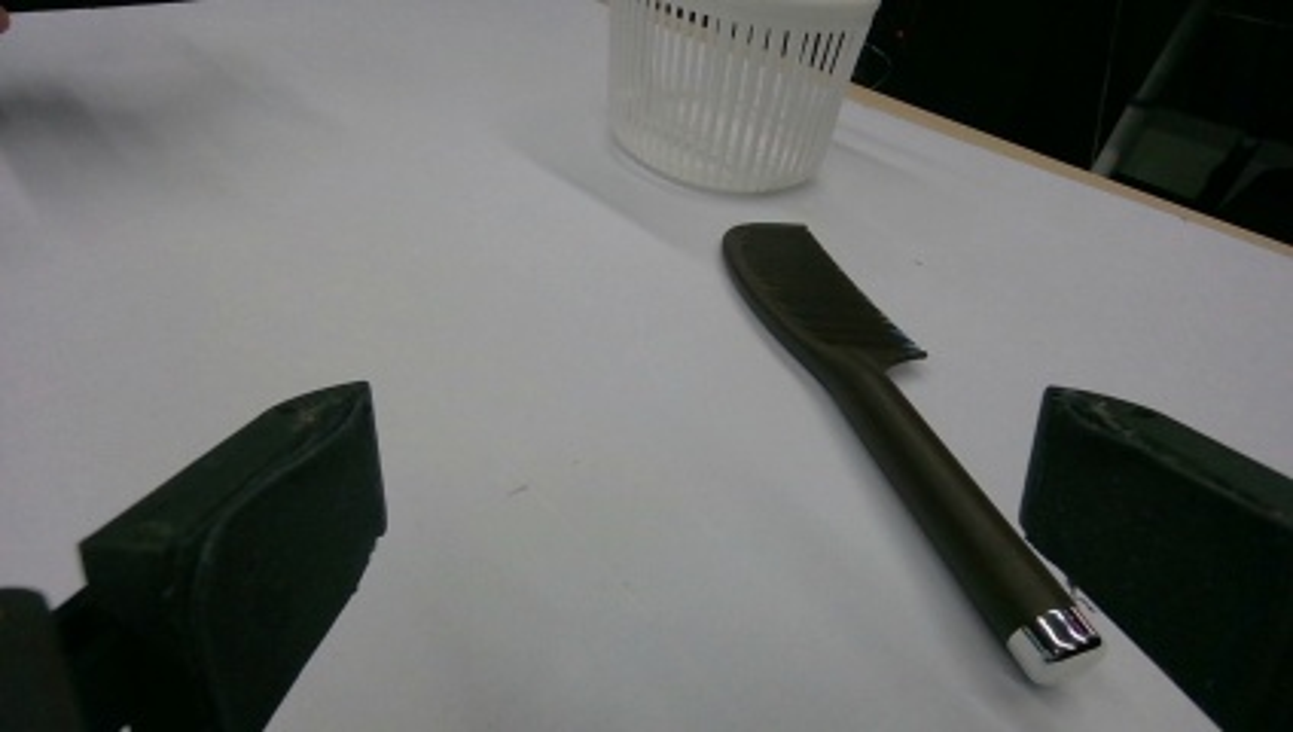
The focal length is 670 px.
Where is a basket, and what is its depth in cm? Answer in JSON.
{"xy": [736, 89], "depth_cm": 30.4}
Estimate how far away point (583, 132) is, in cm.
38.8
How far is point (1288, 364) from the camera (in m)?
0.273
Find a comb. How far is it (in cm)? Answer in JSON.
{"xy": [885, 419], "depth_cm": 20.7}
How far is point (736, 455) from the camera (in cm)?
20.8
